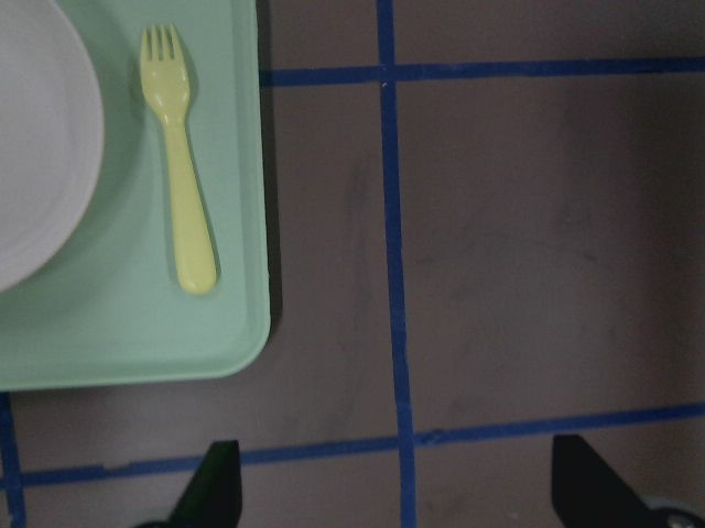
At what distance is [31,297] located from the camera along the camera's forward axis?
0.315 meters

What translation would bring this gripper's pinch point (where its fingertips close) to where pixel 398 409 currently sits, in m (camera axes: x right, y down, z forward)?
(0.018, 0.040, 0.185)

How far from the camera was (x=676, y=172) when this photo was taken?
0.338m

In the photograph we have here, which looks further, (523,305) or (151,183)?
(523,305)

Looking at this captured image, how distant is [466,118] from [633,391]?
22.4 centimetres

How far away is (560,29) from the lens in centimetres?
32.0

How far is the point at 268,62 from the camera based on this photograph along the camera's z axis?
0.310 meters

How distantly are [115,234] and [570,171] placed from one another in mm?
291

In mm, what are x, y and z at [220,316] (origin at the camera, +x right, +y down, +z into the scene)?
(-85, 32, 326)

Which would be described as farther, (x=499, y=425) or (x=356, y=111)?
(x=499, y=425)

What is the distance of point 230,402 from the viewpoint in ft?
1.104

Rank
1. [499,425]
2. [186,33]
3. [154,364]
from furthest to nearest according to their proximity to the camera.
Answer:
[499,425], [154,364], [186,33]

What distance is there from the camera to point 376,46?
1.026 ft

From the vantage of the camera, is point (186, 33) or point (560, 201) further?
point (560, 201)

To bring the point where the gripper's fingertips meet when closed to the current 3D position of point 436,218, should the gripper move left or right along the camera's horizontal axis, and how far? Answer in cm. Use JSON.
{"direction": "right", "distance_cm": 4.1}

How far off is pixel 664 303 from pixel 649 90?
0.142m

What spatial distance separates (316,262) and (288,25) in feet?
0.475

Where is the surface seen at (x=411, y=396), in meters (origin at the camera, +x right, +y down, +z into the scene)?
(0.039, 0.089, 0.346)

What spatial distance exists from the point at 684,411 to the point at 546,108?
23.7 cm

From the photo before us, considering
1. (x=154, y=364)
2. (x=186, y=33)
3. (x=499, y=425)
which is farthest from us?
(x=499, y=425)

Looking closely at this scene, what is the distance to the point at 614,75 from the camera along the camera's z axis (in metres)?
0.326

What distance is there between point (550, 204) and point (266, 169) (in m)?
0.185

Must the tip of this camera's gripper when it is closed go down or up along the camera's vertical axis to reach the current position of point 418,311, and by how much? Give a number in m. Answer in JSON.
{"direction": "up", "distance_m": 0.027}

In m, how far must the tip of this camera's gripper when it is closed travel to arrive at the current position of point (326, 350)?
0.179

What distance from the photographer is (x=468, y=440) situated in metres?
0.353

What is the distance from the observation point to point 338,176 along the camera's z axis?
0.322 metres

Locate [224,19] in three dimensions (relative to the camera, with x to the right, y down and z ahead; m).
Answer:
(-0.077, -0.147, 0.303)
